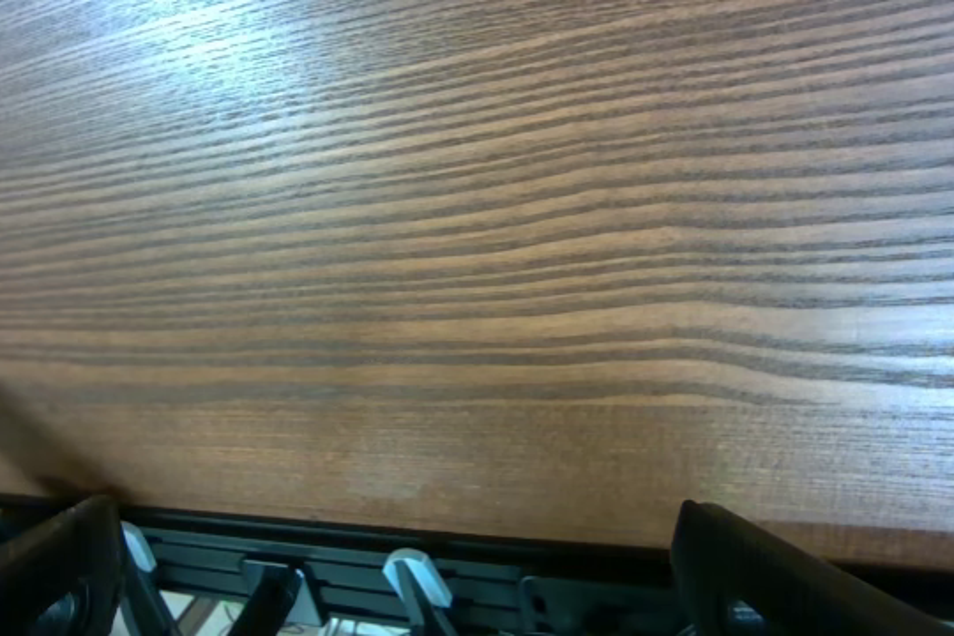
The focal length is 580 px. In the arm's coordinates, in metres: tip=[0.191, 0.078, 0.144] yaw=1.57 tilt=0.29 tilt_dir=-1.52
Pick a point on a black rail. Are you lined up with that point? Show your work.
Black rail: at (481, 576)
Spot straight below the gripper: (523, 244)
Error right in the image ≈ -0.005 m
Error up in the image ≈ -0.175 m
Image right, in the arm's axes = (cos(yaw), sin(yaw)) = (cos(1.57), sin(1.57)) = (0.001, 1.000)
Image up, in the arm's axes = (-sin(yaw), cos(yaw)) = (-1.000, 0.001)
Move = error right × image right + error up × image up = -0.005 × (0.001, 1.000) + (-0.175) × (-1.000, 0.001) = (0.175, -0.005) m
Goal = tip + move = (0.191, 0.078) + (0.175, -0.005) = (0.366, 0.073) m
Distance to move = √(0.175² + (-0.005)²) = 0.175 m
Lined up (within 0.02 m)? 0.175 ≥ 0.02, so no
